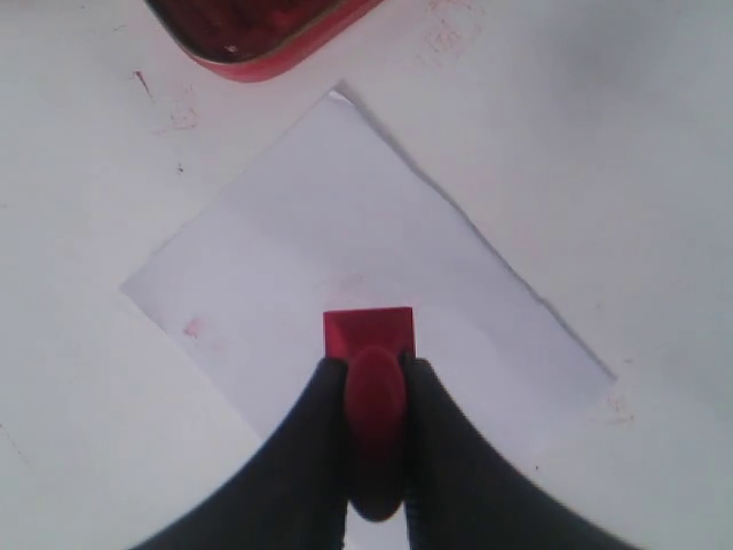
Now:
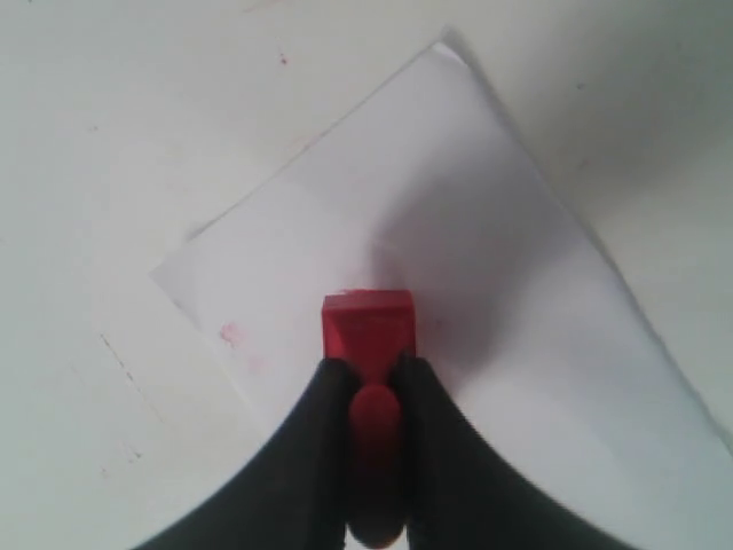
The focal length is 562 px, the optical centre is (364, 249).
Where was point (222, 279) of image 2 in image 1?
[103, 329]
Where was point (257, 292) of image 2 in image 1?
[134, 339]
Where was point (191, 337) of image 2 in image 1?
[65, 381]
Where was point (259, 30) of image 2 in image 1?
[160, 146]
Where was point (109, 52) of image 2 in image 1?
[23, 146]
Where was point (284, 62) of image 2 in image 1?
[177, 170]
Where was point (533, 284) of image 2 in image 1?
hidden
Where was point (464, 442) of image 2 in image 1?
on the gripper
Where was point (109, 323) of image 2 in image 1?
out of view
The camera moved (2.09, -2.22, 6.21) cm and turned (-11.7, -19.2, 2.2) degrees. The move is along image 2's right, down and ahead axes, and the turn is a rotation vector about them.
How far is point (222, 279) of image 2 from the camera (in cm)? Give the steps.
In image 1: (103, 329)
Lens distortion: small
Without the rotation = (103, 329) rotated by (11.7, 19.2, -2.2) degrees = (310, 216)
Shift in x = 310 - 222 = 88 px
Pixels from centre = 310 - 364 = -54 px
Depth = (focal length * move right - pixels from centre * move ahead) / shift = (562 * 2.09 - (-54) * 6.21) / 88 = (1174.58 - (-335.34)) / 88 = 1509.92 / 88 = 17.2 cm
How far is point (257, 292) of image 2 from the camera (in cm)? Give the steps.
In image 1: (134, 339)
Lens distortion: small
Without the rotation = (134, 339) rotated by (11.7, 19.2, -2.2) degrees = (337, 225)
Shift in x = 337 - 257 = 80 px
Pixels from centre = 337 - 364 = -27 px
Depth = (focal length * move right - pixels from centre * move ahead) / shift = (562 * 2.09 - (-27) * 6.21) / 80 = (1174.58 - (-167.67)) / 80 = 1342.25 / 80 = 16.8 cm
